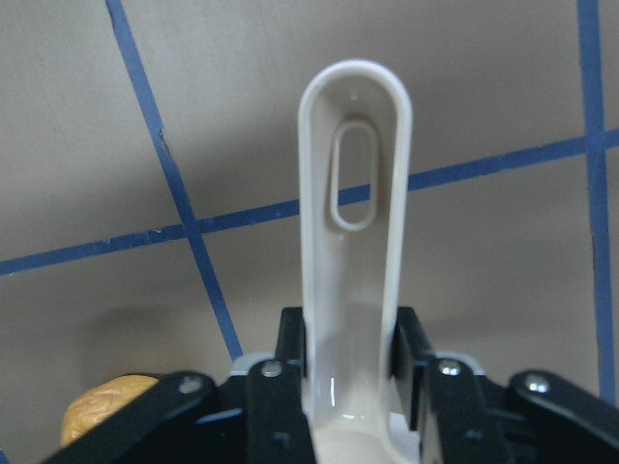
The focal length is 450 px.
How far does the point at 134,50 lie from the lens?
0.254m

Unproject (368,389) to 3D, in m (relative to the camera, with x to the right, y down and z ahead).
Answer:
(0.020, 0.059, 0.165)

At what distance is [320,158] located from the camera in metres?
0.148

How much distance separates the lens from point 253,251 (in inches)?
11.02

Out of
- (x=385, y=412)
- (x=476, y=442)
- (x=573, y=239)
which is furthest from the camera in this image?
(x=573, y=239)

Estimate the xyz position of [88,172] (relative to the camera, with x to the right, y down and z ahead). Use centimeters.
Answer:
(-14.0, -3.6, 27.7)

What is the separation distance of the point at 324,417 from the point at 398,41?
0.188m

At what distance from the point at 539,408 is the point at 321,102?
0.100m

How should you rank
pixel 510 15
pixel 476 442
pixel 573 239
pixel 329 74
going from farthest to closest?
1. pixel 573 239
2. pixel 510 15
3. pixel 329 74
4. pixel 476 442

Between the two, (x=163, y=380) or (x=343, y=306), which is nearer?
(x=163, y=380)

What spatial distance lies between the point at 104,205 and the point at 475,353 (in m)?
0.251

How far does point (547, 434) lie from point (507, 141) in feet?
0.602

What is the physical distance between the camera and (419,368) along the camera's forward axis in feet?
0.380

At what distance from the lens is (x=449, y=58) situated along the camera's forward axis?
23.7 cm

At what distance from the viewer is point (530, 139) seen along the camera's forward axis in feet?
0.798

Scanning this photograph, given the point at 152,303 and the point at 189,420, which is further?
the point at 152,303

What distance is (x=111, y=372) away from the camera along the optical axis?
12.50 inches

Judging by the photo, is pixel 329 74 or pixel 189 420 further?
pixel 329 74

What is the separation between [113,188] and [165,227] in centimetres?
4.0

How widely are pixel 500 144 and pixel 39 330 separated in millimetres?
326

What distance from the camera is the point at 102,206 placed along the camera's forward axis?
283 millimetres

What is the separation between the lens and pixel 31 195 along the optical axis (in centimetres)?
28.6

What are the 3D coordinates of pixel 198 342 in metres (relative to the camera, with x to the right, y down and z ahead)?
(-0.078, 0.076, 0.303)
